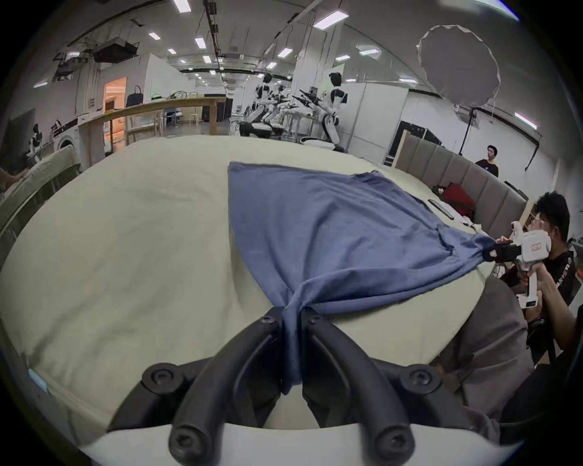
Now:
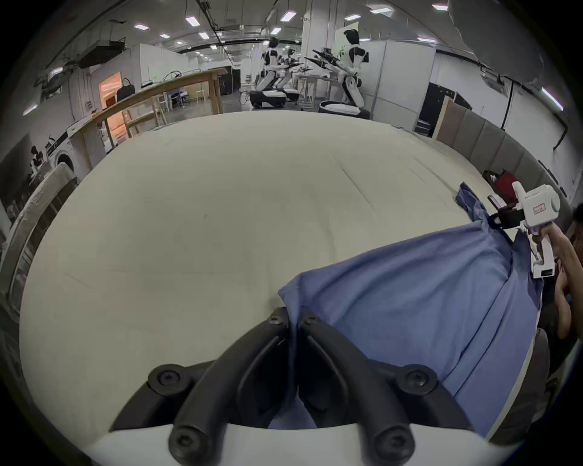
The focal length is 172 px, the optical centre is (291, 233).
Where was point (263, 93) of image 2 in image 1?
[251, 124]
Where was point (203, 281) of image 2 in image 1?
[229, 190]
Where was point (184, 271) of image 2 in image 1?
[218, 188]
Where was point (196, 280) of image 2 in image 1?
[225, 190]
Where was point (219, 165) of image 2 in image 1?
[230, 160]
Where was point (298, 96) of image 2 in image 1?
[282, 130]
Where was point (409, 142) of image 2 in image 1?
[363, 165]
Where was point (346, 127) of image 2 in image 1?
[313, 153]
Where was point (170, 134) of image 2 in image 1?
[185, 142]
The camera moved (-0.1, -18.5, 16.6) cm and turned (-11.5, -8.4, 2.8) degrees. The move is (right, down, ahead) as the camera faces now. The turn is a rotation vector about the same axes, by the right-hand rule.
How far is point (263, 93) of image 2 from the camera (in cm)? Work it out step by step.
Match in image 1: (251, 124)
Lens distortion: too large to triangulate
Depth by eye ~ 250.2 cm
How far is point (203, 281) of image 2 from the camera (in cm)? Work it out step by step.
Match in image 1: (229, 190)
Lens distortion: too large to triangulate
Depth by eye ~ 14.1 cm
